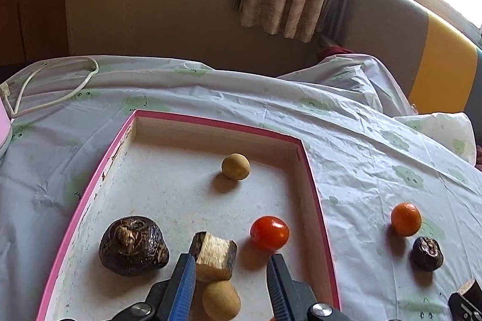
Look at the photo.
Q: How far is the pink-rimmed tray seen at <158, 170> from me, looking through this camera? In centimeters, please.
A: 23.9
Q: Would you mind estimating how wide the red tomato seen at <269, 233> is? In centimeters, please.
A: 3.0
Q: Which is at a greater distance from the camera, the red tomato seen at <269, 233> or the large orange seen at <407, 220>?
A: large orange
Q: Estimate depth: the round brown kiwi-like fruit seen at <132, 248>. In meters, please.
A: 0.155
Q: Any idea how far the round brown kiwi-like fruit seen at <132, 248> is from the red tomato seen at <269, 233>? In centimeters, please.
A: 9.9
